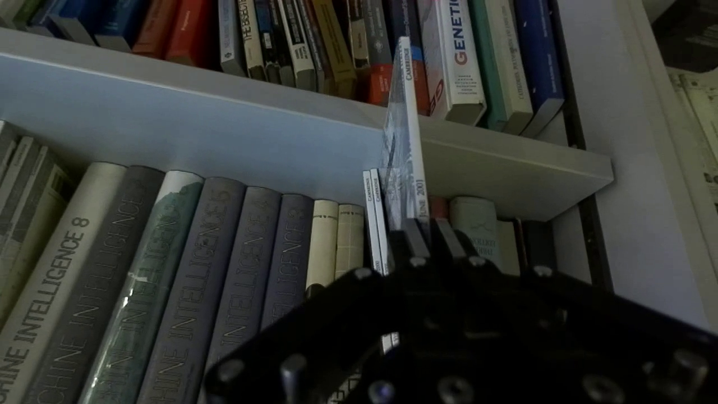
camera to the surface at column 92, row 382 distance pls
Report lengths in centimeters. 30.4 cm
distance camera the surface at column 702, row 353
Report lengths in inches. 3.4 in
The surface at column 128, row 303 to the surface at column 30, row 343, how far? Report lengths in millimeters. 77 mm
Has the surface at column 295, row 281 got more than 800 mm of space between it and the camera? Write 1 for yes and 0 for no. 0
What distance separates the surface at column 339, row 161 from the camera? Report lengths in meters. 0.337 m
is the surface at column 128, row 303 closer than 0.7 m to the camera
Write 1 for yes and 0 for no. 1
